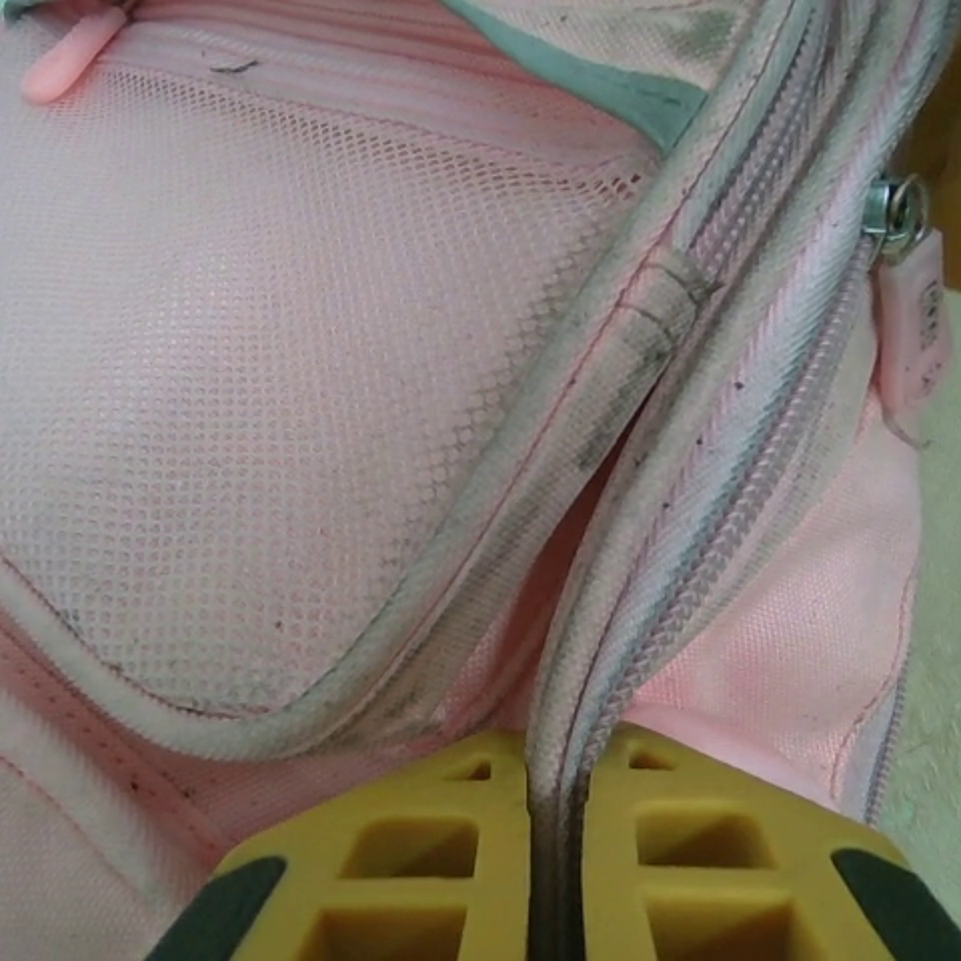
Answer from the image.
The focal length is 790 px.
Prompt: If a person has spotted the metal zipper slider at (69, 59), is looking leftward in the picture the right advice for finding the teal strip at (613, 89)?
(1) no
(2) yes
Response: 1

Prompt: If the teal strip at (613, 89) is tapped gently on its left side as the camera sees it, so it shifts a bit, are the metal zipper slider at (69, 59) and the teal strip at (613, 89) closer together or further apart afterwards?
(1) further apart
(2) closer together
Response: 1

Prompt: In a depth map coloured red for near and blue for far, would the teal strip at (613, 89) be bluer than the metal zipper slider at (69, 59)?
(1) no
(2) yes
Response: 1

